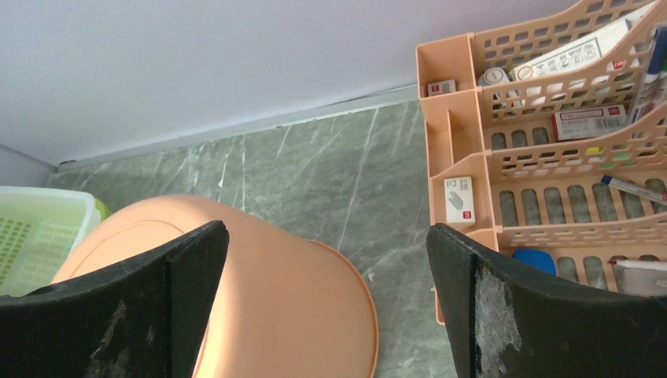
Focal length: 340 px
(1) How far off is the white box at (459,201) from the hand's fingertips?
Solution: 10.7in.
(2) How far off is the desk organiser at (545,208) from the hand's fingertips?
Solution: 13.1in.
